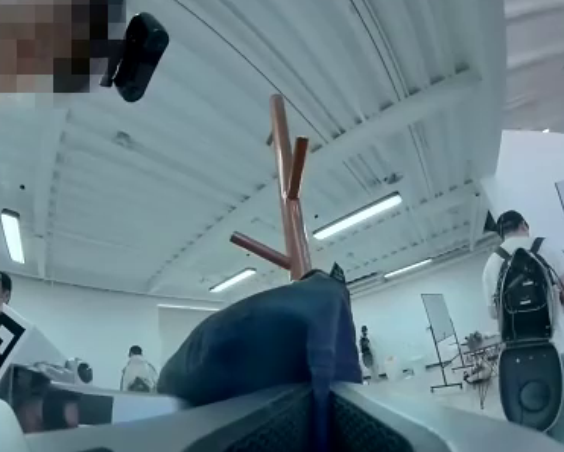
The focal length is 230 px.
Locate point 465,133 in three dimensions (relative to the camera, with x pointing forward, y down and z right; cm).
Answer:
(204.1, -113.0, 194.2)

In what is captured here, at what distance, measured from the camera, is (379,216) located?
11.418 ft

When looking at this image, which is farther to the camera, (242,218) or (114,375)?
(114,375)

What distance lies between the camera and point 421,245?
4629mm

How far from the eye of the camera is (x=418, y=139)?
216.3 cm

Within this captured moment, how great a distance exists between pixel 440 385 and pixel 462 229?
10.944 feet

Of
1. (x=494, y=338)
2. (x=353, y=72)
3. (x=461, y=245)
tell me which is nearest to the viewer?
(x=353, y=72)

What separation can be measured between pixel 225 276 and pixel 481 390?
195.52 inches

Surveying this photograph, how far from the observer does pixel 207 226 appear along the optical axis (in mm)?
3137

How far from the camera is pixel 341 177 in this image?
8.620ft

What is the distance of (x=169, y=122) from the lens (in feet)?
6.019

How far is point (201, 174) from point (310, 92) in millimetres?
1301

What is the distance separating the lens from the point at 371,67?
1.573 m

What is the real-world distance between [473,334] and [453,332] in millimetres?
1778

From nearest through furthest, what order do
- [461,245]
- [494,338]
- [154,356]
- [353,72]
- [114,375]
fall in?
[353,72] < [494,338] < [114,375] < [154,356] < [461,245]

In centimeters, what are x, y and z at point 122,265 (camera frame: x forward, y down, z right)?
(367.2, 56.9, -279.9)

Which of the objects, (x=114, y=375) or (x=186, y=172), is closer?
(x=186, y=172)

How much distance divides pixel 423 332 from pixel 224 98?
247.41 inches

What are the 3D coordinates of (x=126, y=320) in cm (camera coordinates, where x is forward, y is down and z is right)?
(392.3, 167.8, -310.8)

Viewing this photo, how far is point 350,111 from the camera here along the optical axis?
1920mm

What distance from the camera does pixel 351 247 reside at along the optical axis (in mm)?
4363

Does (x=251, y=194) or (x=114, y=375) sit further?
(x=114, y=375)

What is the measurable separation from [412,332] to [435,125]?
17.022 feet
